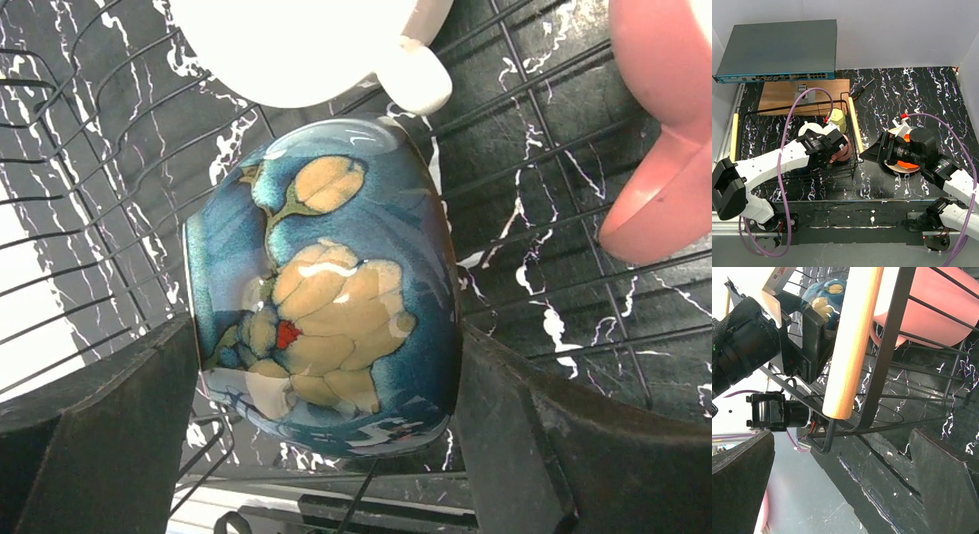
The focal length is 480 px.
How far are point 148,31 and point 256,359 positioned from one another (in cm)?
24.2

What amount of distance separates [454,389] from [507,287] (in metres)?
0.112

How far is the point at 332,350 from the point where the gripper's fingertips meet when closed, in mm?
31

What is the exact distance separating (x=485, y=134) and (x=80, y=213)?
0.311 metres

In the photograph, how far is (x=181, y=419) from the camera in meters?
0.124

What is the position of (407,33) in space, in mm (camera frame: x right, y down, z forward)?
(16, -73, 152)

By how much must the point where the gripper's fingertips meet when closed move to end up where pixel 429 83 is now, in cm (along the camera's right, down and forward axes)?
(3.4, -7.9, 0.9)

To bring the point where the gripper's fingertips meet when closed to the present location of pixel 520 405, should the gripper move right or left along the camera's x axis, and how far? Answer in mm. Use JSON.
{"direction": "right", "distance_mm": 41}

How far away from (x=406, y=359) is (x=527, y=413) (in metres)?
0.036

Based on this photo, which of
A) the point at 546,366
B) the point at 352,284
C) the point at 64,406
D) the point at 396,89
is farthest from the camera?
the point at 546,366

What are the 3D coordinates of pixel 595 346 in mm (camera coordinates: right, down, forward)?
(107, 36, 219)

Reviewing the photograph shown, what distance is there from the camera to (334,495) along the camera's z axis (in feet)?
1.104

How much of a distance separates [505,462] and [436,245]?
52 mm

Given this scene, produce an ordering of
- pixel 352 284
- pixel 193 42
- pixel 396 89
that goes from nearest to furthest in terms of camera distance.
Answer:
pixel 352 284 → pixel 396 89 → pixel 193 42

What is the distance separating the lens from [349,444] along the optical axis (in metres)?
0.130

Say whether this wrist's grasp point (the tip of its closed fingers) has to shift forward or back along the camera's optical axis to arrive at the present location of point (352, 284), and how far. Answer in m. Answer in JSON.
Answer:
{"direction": "back", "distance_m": 0.032}

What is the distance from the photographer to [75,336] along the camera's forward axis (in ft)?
1.408

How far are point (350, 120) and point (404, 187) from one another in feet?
0.110

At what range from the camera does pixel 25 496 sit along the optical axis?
2.34 inches

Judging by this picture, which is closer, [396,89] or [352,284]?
[352,284]

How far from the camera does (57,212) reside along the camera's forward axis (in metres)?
0.377

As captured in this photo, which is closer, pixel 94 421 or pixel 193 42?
pixel 94 421

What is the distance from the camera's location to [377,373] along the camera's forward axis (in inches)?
4.68

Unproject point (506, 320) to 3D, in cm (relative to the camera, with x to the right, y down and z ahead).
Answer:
(7.2, 2.5, 23.4)

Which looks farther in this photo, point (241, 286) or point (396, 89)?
point (396, 89)

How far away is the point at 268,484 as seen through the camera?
0.367m

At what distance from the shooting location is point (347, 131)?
5.36 inches
